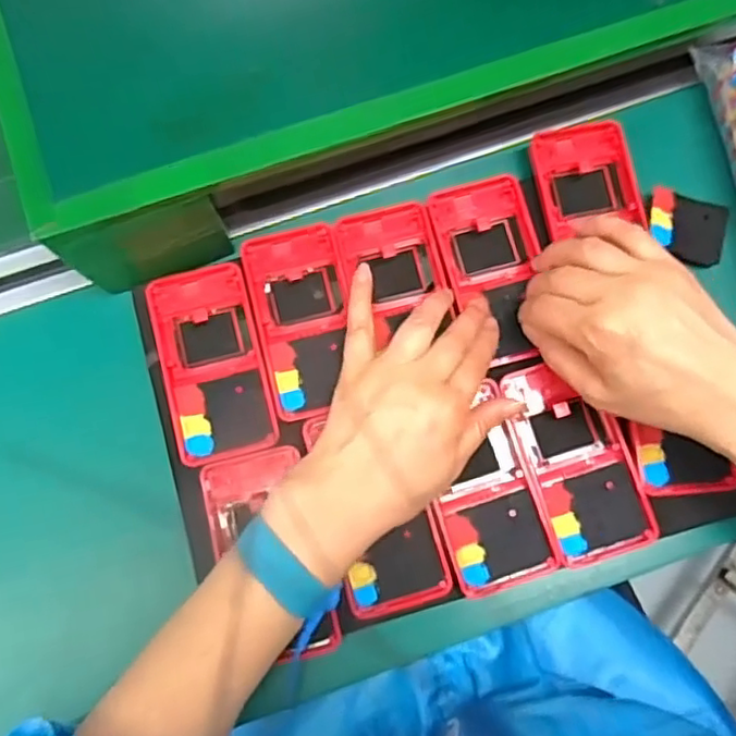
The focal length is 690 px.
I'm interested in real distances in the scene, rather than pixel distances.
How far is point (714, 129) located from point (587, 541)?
0.305m

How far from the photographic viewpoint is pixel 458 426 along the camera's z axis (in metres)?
0.383

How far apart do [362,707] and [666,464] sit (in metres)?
0.250

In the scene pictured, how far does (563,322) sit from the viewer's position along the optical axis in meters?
0.387

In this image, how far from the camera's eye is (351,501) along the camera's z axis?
362mm

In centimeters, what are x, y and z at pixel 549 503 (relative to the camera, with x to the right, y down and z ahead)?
(11.0, 8.2, 41.8)

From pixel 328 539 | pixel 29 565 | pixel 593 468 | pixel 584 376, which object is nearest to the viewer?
pixel 328 539

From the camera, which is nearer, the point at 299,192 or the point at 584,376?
the point at 584,376

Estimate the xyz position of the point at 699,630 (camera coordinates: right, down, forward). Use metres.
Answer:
(0.522, 0.414, 1.085)

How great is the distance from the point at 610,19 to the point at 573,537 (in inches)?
11.97

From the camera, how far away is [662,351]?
0.354 meters

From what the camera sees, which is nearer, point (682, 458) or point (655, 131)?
point (682, 458)

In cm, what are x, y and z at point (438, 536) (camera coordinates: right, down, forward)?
(4.2, 10.1, 41.4)

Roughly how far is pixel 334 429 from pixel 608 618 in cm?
27.8

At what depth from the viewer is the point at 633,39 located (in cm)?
40.6

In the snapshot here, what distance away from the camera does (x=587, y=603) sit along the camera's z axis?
51.5 centimetres

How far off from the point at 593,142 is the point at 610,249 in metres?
0.126

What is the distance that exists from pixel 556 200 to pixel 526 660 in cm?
31.0

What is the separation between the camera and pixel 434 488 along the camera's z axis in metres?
0.378

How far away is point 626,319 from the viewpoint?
13.97 inches

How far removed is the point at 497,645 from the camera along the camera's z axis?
0.481 metres

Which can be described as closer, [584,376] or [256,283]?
[584,376]

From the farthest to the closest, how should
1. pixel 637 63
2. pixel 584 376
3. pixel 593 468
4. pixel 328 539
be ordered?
pixel 637 63
pixel 593 468
pixel 584 376
pixel 328 539
